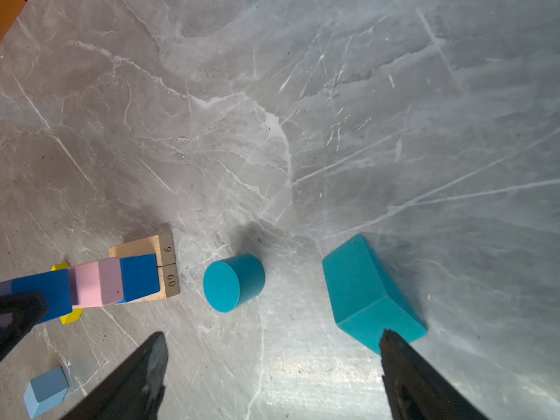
Q1. For this photo, is point <239, 6> or point <461, 332> closer to the camera?
A1. Point <461, 332>.

Q2. For this photo, is the teal prism at <363, 288> or point <223, 153> closer to the camera?
A2. The teal prism at <363, 288>.

Q3. For this photo, is point <225, 324> or point <523, 85> closer to the camera?
A3. Point <523, 85>.

Q4. For this photo, is point <267, 153> or point <144, 149> closer to the camera?
A4. Point <267, 153>.

